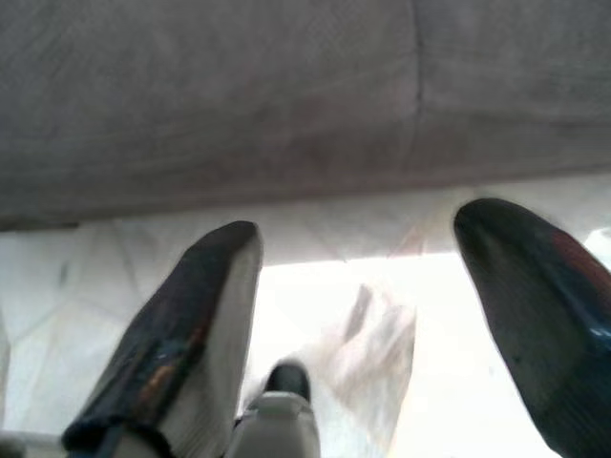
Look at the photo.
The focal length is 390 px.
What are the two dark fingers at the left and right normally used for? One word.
Grasping
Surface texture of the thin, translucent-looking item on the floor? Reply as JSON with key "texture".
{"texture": "crumpled"}
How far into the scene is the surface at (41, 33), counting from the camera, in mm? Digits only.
280
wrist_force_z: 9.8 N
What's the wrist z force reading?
9.8 N
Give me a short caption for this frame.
Gripper above a pale floor
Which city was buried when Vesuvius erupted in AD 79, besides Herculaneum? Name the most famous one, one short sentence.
Pompeii was buried by the eruption.
